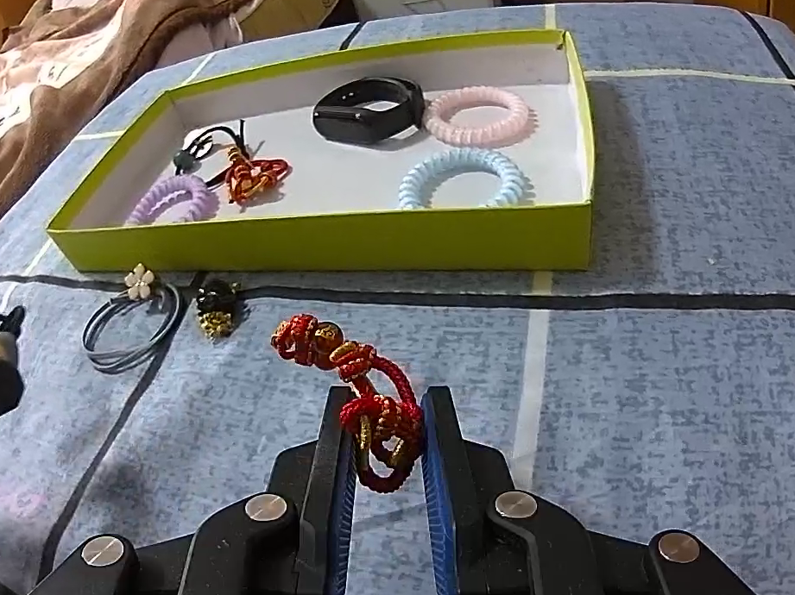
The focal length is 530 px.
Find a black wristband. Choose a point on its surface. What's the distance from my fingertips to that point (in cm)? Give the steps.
Where the fingertips would meet: at (388, 418), depth ≈ 12.9 cm
Black wristband: at (342, 118), depth ≈ 27.1 cm
Forward = object depth − fingertip depth = 27.1 − 12.9 = 14.2 cm
Right of the fingertips ≈ -2.3 cm
Down from the fingertips ≈ -11.7 cm
Straight-line distance = √(forward² + right² + down²) = √(14.2² + (-2.3)² + (-11.7)²) = 18.5 cm
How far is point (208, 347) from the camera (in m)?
0.208
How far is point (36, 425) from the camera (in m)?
0.205
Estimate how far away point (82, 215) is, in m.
0.281
